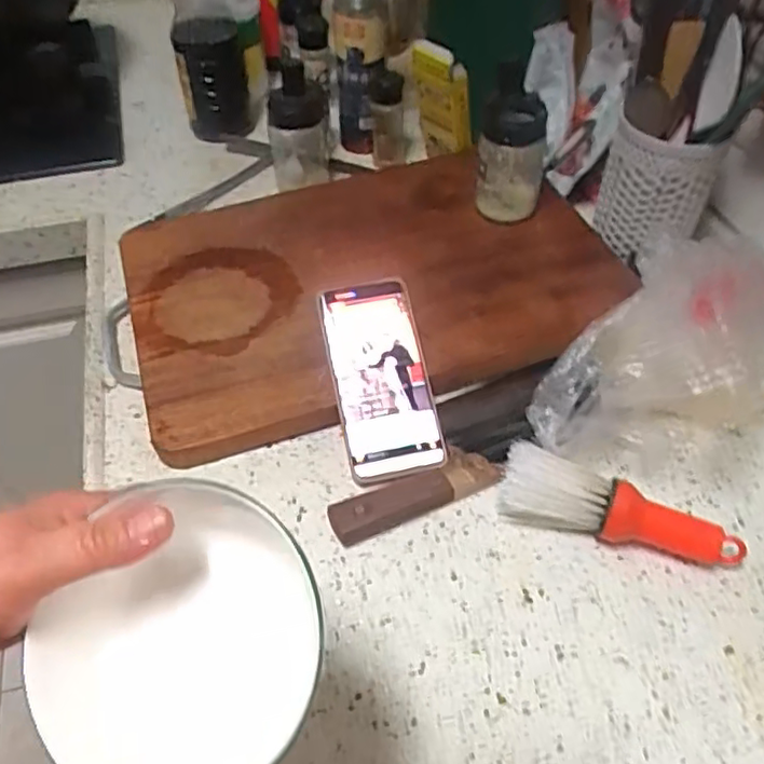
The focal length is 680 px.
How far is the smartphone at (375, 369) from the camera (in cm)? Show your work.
Edge pixels: (360, 286), (401, 476)
True size across the line of sight ~ 15.1 cm
Apparent size = sqrt((401 - 360)**2 + (476 - 286)**2) = 194 px
Distance from the camera = focal length * true size / apparent size = 680 * 15.1 / 194 = 52.9 cm
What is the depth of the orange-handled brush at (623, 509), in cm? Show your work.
Edge pixels: (505, 468), (740, 564)
True size across the line of sight ~ 17.8 cm
Apparent size = sqrt((740 - 505)**2 + (564 - 468)**2) = 254 px
Distance from the camera = focal length * true size / apparent size = 680 * 17.8 / 254 = 47.7 cm
